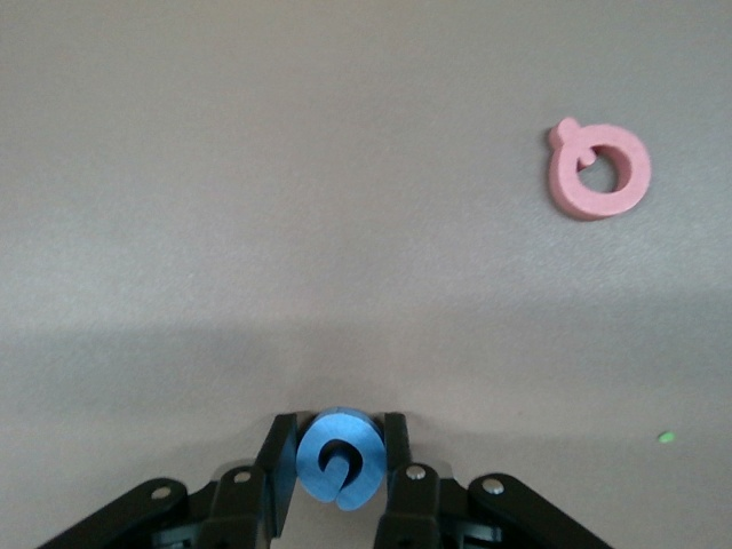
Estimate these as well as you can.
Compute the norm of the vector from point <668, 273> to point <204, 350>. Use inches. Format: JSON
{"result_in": 6.8}
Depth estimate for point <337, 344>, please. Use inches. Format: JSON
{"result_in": 6.4}
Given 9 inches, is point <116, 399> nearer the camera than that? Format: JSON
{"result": true}
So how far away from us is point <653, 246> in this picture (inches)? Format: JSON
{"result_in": 6.2}
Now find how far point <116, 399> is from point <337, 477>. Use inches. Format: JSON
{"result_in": 3.5}
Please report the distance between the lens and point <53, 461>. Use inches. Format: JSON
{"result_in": 6.5}
